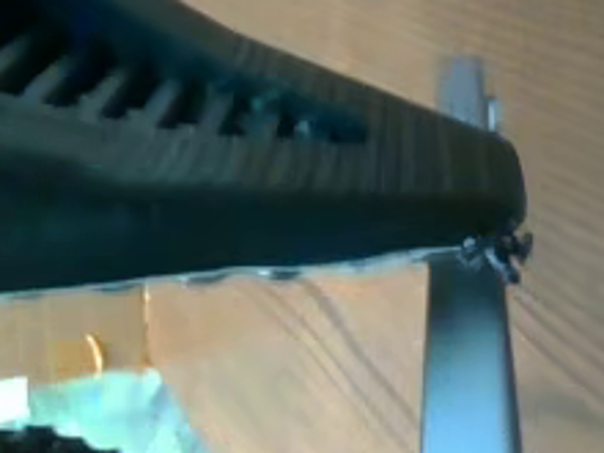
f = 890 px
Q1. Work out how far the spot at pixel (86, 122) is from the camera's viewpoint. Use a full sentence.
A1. The distance between the camera and the spot at pixel (86, 122) comes out to 6.4cm.

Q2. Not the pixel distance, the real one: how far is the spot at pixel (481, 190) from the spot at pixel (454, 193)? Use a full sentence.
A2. The distance separating the spot at pixel (481, 190) and the spot at pixel (454, 193) is roughly 0.3cm.

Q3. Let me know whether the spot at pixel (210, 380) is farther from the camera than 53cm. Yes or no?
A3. Yes.

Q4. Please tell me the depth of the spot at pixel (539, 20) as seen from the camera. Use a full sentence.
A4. The spot at pixel (539, 20) lies at roughly 27.7cm from the camera.

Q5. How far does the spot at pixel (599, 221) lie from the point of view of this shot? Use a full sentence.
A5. Judging by eye, the spot at pixel (599, 221) is 26.2cm from the camera.

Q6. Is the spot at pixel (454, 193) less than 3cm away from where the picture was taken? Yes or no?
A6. No.

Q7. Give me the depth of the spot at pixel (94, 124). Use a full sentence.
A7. Along the camera's viewing axis, the spot at pixel (94, 124) is 6.4cm out.

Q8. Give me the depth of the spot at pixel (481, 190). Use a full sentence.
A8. In this image, the depth of the spot at pixel (481, 190) is roughly 7.4cm.

